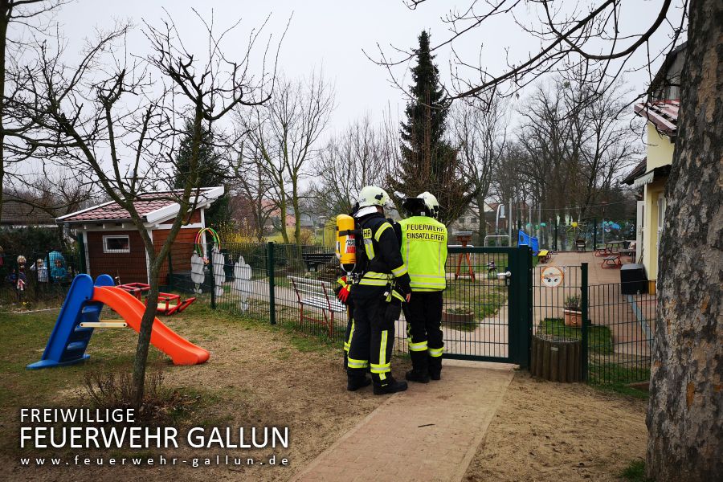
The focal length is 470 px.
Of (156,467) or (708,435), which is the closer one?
(708,435)

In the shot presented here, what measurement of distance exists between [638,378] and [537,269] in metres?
2.19

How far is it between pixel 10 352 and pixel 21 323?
293 centimetres

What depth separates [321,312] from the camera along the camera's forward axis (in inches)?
338

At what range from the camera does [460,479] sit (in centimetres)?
342

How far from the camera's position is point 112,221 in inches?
568

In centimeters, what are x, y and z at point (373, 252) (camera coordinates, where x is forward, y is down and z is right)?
(529, 13, 13)

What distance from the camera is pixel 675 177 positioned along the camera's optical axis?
2.93m

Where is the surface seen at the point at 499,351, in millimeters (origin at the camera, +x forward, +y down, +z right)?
(6297, 1469, 1832)

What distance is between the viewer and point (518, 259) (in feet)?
19.5

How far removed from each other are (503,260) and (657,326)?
3.38 meters

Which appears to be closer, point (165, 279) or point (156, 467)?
point (156, 467)

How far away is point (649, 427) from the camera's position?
3.07 m

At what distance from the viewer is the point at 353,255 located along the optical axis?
541 centimetres

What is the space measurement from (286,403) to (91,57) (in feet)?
16.3

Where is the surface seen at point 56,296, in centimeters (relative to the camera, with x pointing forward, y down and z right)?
(1285, 149, -827)

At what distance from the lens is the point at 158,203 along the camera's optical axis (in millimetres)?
16141

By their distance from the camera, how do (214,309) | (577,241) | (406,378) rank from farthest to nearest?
(577,241)
(214,309)
(406,378)

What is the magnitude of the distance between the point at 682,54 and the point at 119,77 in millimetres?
19222

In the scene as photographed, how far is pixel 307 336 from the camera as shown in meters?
8.25

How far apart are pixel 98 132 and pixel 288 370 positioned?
3713 millimetres

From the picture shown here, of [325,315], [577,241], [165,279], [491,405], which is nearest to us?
[491,405]

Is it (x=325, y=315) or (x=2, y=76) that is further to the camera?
(x=325, y=315)
